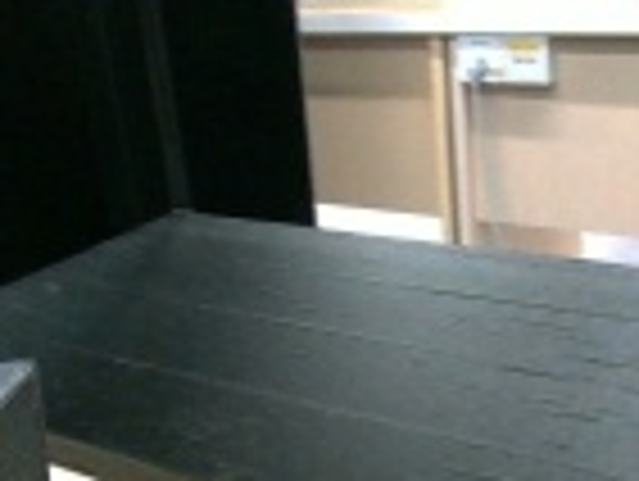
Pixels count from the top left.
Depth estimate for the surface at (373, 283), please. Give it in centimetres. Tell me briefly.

From the lens, the surface at (373, 283) is about 36.4 cm away.

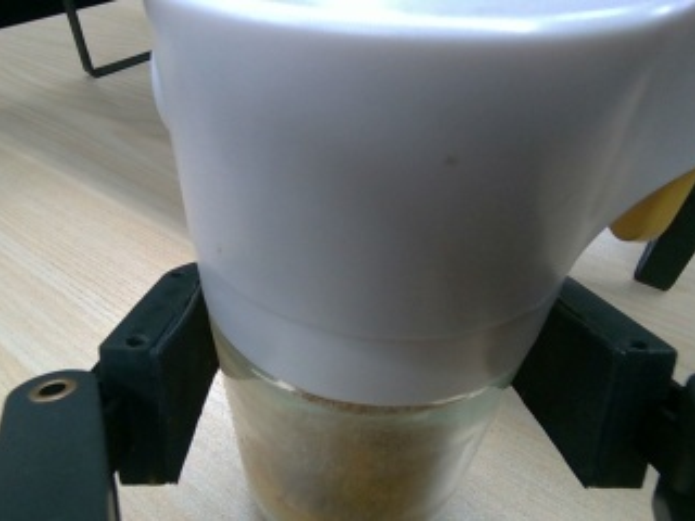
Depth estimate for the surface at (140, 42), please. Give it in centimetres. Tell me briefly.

From the lens, the surface at (140, 42) is about 47.5 cm away.

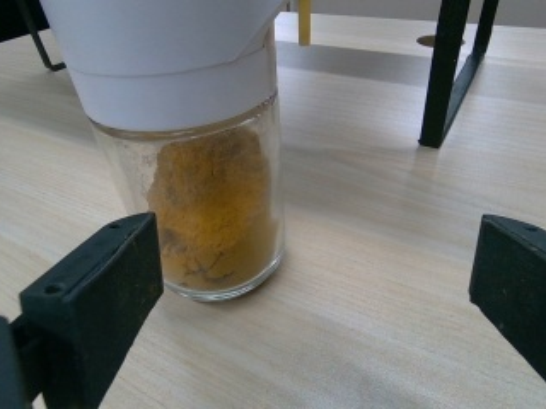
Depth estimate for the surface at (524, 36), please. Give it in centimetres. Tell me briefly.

From the lens, the surface at (524, 36) is about 35.6 cm away.

